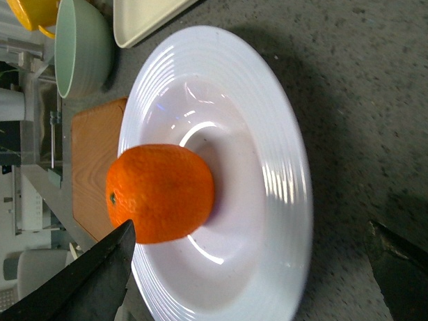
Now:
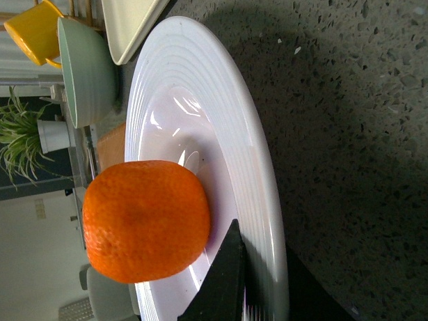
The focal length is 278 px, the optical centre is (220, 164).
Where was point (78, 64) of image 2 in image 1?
[83, 39]
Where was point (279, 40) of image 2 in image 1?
[276, 57]
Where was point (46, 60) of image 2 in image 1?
[39, 27]
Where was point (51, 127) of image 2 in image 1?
[7, 96]
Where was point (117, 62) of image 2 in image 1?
[122, 45]
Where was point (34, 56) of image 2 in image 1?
[27, 20]
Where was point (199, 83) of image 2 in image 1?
[219, 74]
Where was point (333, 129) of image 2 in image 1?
[303, 120]
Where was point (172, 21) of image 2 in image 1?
[207, 30]
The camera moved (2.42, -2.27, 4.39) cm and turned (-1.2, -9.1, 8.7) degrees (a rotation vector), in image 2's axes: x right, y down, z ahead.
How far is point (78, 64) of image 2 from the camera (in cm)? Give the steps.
Match in image 1: (83, 39)
Lens distortion: small
Without the rotation = (83, 39) rotated by (1.2, 9.1, -8.7) degrees = (117, 58)
Shift in x = 117 - 78 = 39 px
Pixels from centre = 117 - 220 = -103 px
Depth = (focal length * move right - pixels from centre * move ahead) / shift = (278 * 2.42 - (-103) * 4.39) / 39 = (672.76 - (-452.17)) / 39 = 1124.93 / 39 = 28.8 cm
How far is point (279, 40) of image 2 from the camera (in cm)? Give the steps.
Match in image 1: (276, 57)
Lens distortion: small
Without the rotation = (276, 57) rotated by (1.2, 9.1, -8.7) degrees = (306, 35)
Shift in x = 306 - 279 = 27 px
Pixels from centre = 306 - 220 = 86 px
Depth = (focal length * move right - pixels from centre * move ahead) / shift = (278 * 2.42 - 86 * 4.39) / 27 = (672.76 - 377.54) / 27 = 295.22 / 27 = 10.9 cm
